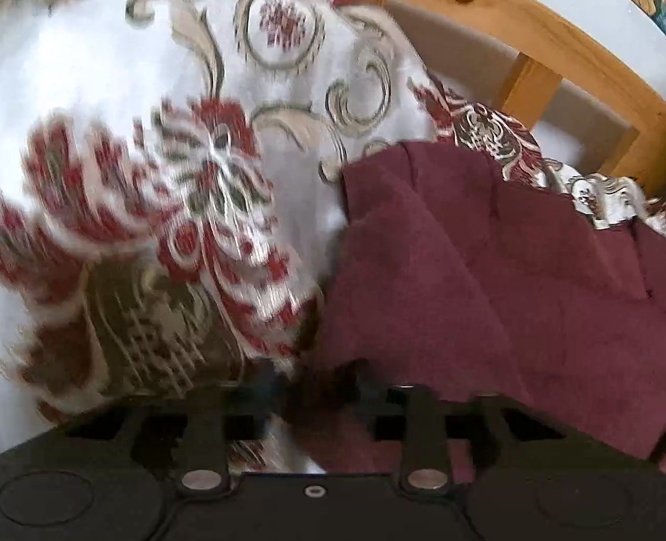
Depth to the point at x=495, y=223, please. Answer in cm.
26.7cm
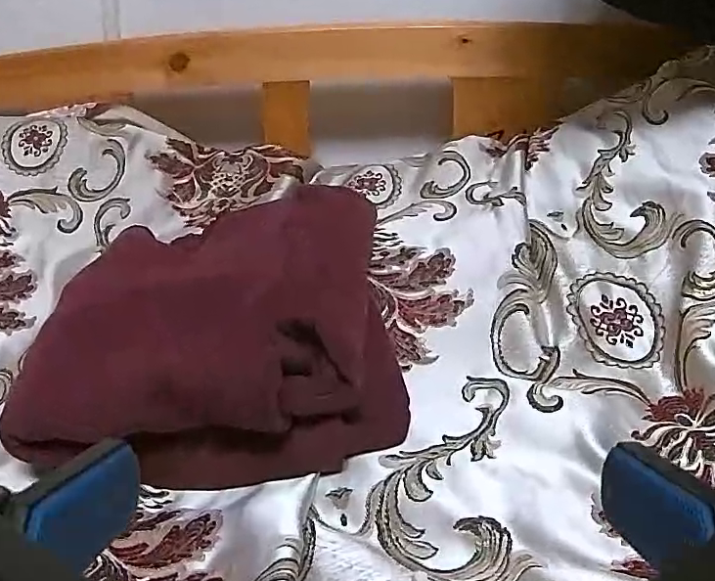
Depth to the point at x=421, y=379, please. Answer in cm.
46.4cm
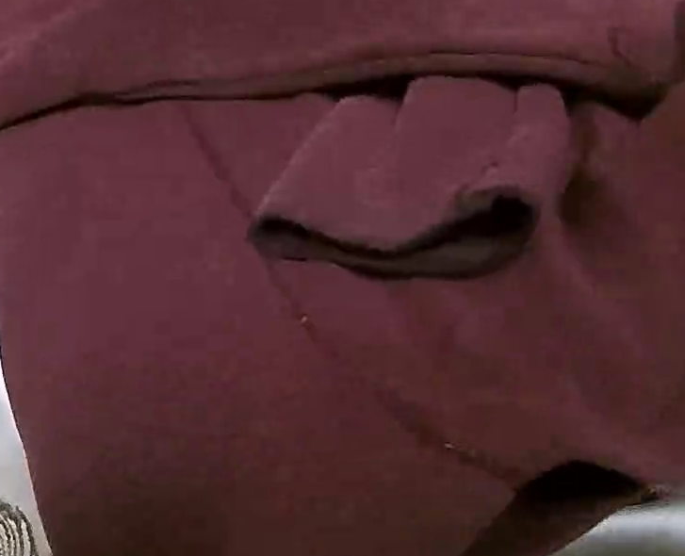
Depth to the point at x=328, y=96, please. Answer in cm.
24.6cm
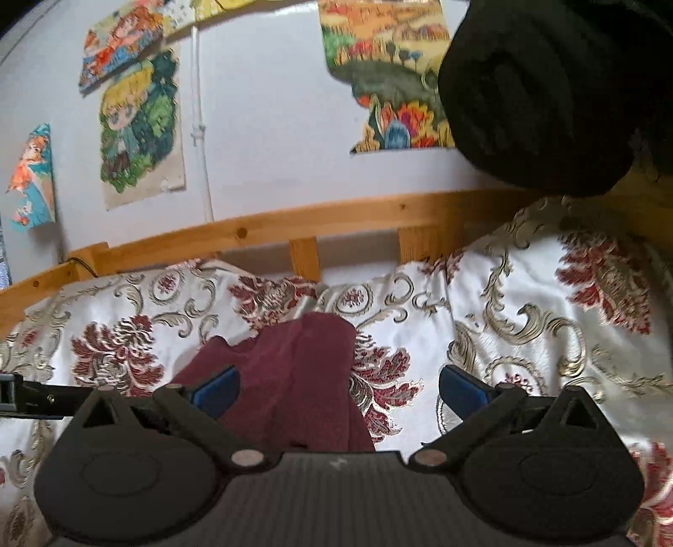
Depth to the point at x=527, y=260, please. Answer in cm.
36.7cm
